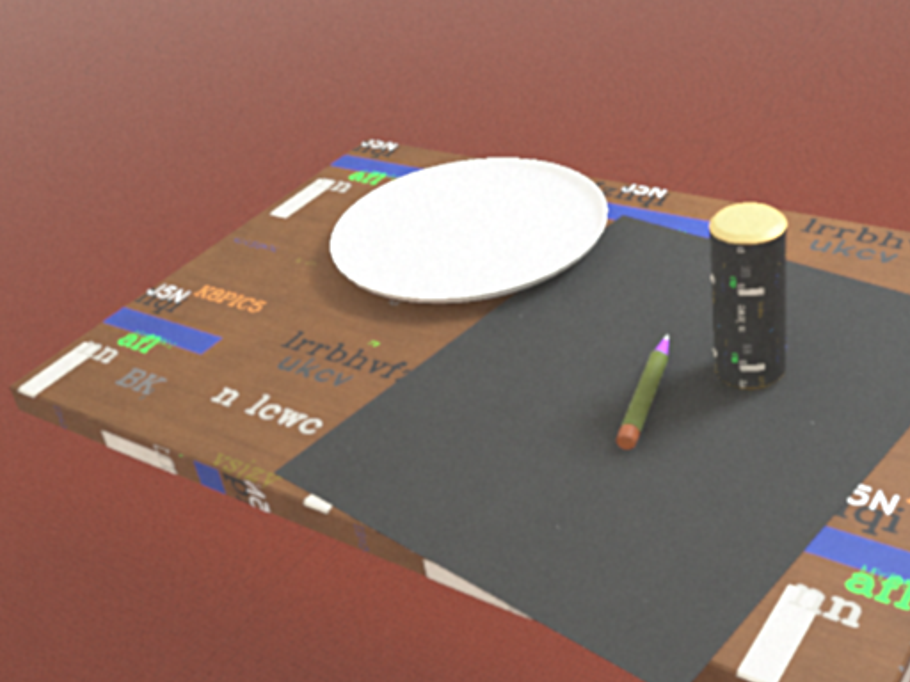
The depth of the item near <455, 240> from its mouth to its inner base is 18 millimetres.
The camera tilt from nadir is 56 degrees.
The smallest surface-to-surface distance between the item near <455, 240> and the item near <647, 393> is 128 millimetres.
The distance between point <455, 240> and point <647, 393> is 319 millimetres.
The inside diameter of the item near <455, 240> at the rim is 259 millimetres.
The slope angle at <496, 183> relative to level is 13 degrees.
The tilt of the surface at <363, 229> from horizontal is 18 degrees.
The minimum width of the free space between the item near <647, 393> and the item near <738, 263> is 36 millimetres.
